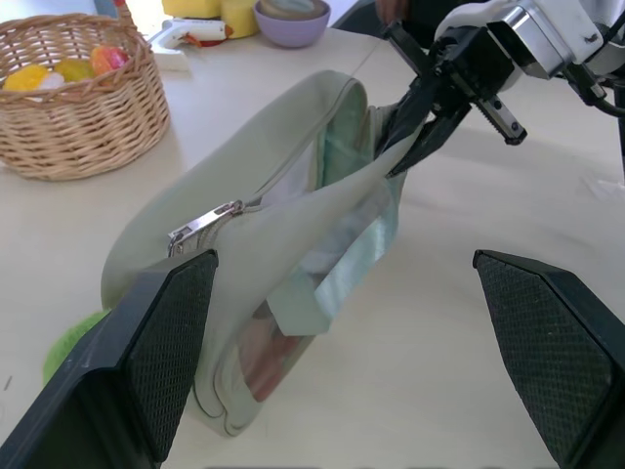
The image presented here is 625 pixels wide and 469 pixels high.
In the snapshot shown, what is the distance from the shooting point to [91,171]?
395 millimetres

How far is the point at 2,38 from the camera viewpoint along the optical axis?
458 mm

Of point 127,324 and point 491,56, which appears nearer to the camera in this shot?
point 127,324

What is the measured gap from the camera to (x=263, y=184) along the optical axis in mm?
196

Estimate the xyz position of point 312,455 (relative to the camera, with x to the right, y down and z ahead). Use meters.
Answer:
(-0.001, 0.140, 0.243)

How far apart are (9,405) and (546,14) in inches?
15.97

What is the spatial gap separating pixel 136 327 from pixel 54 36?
22.16 inches

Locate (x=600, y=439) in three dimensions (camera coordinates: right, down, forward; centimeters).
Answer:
(4.7, 3.3, 6.2)

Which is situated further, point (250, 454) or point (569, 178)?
point (569, 178)

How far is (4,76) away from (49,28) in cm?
8.0

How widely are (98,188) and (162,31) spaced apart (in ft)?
1.11

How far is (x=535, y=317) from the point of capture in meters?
0.08

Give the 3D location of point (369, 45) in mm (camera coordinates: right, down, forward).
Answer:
(102, -346, 689)

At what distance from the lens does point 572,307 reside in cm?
6.8

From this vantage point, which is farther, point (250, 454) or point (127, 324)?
point (250, 454)

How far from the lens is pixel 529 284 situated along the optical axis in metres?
0.08

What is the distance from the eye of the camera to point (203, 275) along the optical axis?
0.306ft

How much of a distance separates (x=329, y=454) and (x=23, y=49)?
574mm

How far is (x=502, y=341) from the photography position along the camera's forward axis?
90 mm

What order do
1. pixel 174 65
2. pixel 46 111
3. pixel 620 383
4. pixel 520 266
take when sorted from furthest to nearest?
pixel 174 65
pixel 46 111
pixel 520 266
pixel 620 383

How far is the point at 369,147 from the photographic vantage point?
25.1 cm

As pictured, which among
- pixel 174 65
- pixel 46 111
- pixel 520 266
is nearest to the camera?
pixel 520 266

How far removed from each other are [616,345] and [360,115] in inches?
8.19
